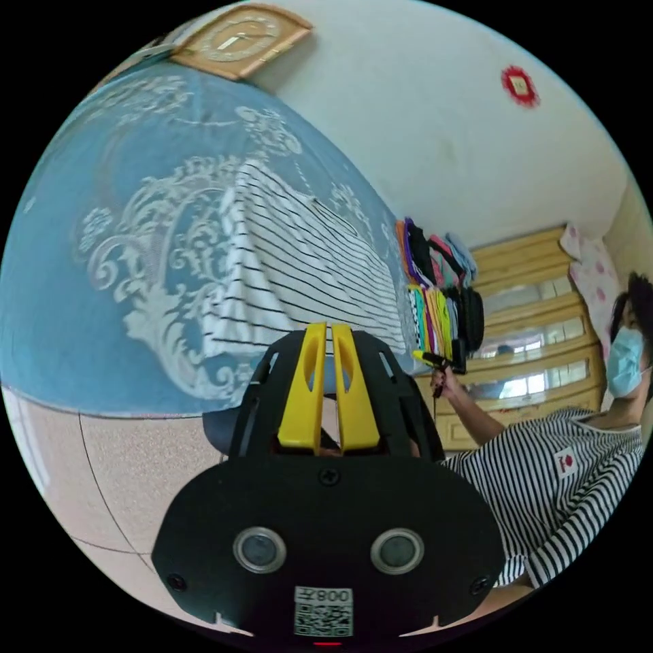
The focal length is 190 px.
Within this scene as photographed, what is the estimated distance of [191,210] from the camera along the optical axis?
25.1cm

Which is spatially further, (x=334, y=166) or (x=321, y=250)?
(x=334, y=166)

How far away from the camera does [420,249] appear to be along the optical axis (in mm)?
1288

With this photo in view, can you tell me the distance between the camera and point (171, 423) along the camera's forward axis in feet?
2.088

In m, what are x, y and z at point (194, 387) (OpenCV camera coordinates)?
(-0.192, 0.078, 0.227)

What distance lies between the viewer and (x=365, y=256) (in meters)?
0.730

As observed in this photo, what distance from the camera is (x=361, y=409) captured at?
0.238 ft

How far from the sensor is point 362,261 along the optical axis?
70.8 cm

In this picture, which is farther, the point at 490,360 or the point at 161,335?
the point at 490,360

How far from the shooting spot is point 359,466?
5.0 centimetres

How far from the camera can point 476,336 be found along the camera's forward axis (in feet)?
4.060

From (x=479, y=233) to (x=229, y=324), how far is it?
8.312ft

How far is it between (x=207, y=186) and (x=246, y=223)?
13.2 centimetres

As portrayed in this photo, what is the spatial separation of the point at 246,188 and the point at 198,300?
0.283 metres

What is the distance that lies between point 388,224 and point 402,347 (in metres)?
0.900

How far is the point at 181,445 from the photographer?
639 millimetres

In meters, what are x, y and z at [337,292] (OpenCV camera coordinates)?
(0.020, -0.108, 0.503)

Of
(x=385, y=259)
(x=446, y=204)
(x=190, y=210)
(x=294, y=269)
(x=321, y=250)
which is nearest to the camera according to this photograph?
(x=190, y=210)

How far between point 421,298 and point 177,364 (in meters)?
1.269

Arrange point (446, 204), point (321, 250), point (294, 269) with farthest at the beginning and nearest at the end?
point (446, 204)
point (321, 250)
point (294, 269)

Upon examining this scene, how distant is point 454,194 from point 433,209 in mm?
252

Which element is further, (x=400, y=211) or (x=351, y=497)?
(x=400, y=211)

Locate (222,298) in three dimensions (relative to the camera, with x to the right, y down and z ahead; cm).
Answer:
(-17.2, -5.5, 27.7)
